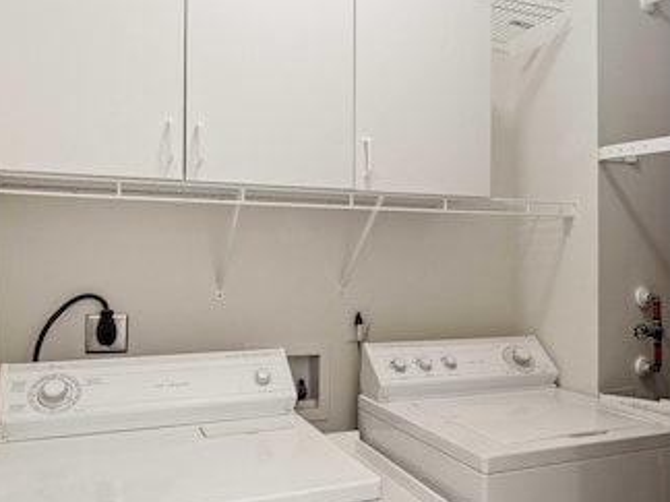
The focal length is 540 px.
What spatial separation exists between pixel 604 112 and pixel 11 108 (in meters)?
1.98

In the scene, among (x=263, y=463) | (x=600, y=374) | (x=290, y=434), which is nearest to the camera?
(x=263, y=463)

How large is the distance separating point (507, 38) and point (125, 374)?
2107mm

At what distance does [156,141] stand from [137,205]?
42 cm

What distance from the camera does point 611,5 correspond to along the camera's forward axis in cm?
209

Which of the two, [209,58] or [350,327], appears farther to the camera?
[350,327]

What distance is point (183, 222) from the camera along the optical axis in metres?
1.92

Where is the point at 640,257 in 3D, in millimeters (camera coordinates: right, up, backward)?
(1179, -27, -2099)

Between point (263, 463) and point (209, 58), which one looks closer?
point (263, 463)

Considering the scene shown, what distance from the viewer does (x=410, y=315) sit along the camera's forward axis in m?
2.24

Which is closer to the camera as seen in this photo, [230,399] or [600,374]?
[230,399]

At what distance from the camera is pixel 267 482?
121cm

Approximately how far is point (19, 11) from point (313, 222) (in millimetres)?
1134

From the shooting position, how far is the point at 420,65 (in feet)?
6.19

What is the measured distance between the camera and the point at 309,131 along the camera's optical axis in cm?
171

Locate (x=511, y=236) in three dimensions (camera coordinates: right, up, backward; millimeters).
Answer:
(798, 62, -2447)

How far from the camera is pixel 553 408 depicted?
1.87 metres

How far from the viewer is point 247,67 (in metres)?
1.63

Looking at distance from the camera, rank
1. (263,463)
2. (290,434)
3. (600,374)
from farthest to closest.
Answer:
1. (600,374)
2. (290,434)
3. (263,463)

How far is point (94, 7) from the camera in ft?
4.84

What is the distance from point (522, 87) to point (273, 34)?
127 cm

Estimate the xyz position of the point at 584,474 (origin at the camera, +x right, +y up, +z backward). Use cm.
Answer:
(69, -62, -148)

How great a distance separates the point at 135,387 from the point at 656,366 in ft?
6.18
